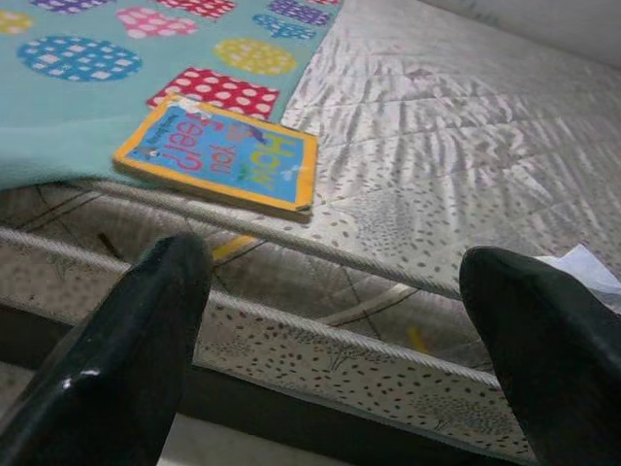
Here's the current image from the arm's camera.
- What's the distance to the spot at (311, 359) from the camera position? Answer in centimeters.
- approx. 39.1 centimeters
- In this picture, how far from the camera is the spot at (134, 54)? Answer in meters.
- approx. 0.521 meters
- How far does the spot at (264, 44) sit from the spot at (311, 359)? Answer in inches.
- approx. 20.8 inches
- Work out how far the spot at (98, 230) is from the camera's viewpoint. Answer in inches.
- approx. 13.4 inches
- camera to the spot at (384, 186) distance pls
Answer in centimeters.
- approx. 44.4 centimeters
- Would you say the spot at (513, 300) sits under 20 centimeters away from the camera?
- yes
